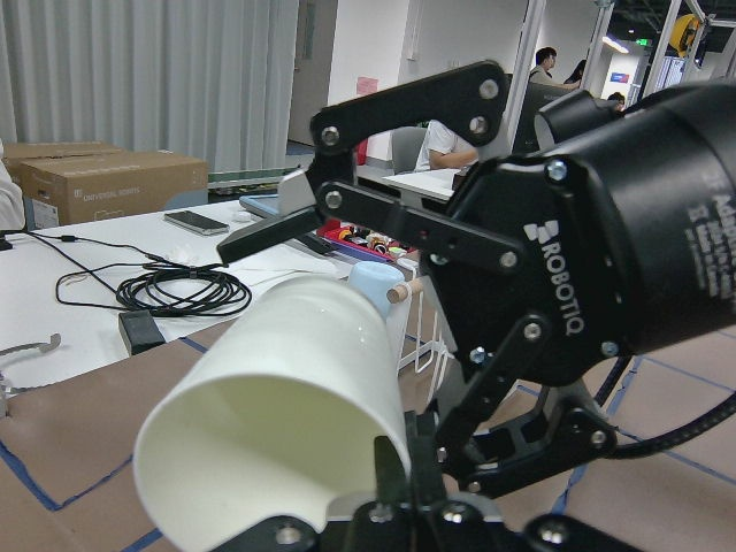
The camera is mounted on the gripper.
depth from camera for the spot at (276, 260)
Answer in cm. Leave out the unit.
119.4
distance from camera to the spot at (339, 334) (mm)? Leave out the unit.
169
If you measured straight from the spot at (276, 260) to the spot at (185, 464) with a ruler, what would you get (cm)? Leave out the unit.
104.7
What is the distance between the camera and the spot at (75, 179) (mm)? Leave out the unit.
2562
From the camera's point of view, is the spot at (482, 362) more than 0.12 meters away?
yes
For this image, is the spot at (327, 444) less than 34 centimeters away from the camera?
yes
